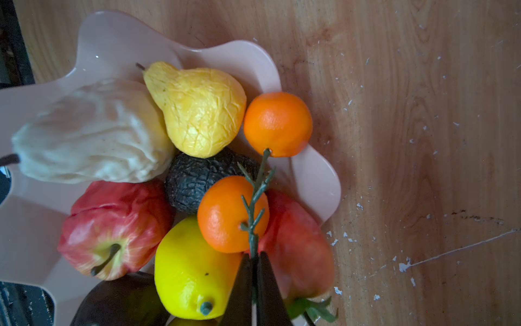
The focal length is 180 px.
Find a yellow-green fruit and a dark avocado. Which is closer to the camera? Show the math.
Yellow-green fruit: at (199, 96), depth ≈ 9.9 cm
Dark avocado: at (194, 173), depth ≈ 12.9 cm
Comparison: 9.9 < 12.9
Closer to the camera: yellow-green fruit
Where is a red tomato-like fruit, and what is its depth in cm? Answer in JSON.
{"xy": [295, 246], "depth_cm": 10.3}
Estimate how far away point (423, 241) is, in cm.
20.0
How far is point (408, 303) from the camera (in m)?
0.207
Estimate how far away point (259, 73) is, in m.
0.122
